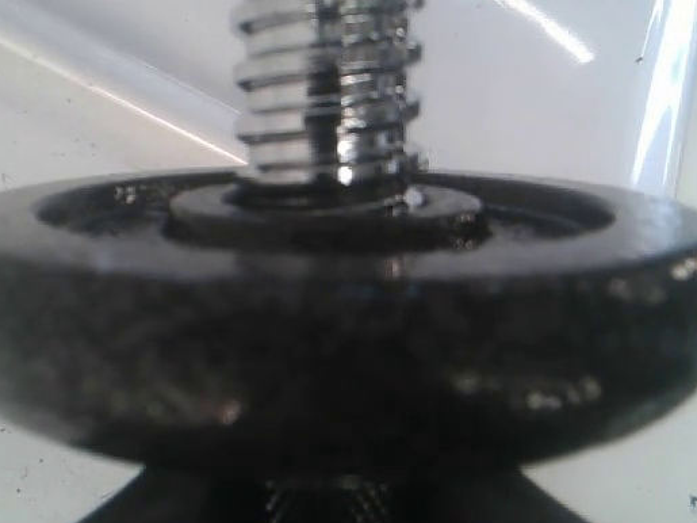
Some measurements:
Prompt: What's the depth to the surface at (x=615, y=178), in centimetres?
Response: 25.1

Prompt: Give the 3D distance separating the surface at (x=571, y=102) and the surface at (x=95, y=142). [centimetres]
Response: 17.2

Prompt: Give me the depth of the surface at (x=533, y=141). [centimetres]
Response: 24.4

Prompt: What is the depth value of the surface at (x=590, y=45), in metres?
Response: 0.266

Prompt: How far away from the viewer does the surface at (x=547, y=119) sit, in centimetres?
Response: 24.8

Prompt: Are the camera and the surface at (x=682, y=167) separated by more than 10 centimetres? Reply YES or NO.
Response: YES

